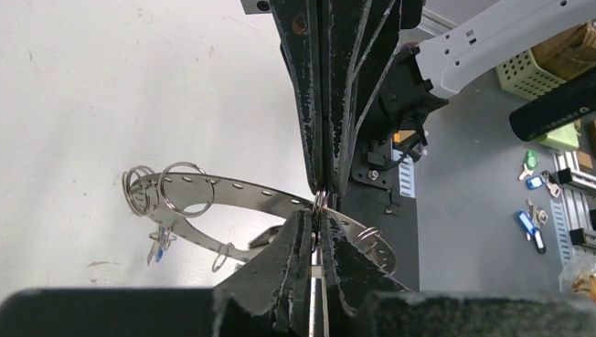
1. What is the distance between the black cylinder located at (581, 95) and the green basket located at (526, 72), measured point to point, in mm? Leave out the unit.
108
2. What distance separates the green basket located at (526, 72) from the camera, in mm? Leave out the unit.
725
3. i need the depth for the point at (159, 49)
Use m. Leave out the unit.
0.497
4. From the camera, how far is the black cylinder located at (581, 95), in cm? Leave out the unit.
65.0
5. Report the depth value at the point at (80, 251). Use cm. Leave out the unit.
38.6
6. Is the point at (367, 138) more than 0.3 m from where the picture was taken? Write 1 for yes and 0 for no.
1
